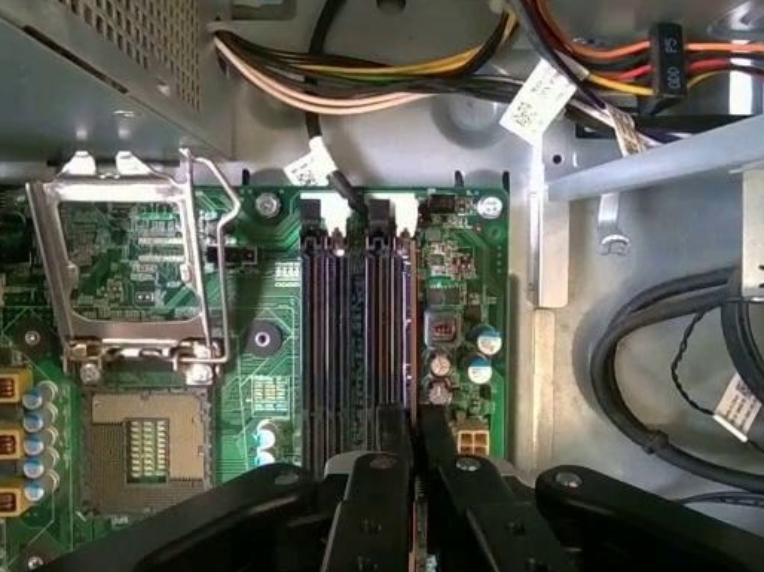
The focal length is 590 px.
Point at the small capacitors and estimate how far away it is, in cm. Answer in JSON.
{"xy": [480, 373], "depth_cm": 18.6}
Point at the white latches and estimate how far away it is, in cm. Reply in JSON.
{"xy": [408, 214], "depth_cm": 17.7}
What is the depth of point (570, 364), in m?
0.21
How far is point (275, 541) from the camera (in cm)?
10.3
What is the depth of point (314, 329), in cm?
18.7
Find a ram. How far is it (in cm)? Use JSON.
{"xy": [410, 346], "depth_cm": 18.7}
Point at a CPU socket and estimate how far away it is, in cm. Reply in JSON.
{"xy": [149, 450], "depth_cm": 19.2}
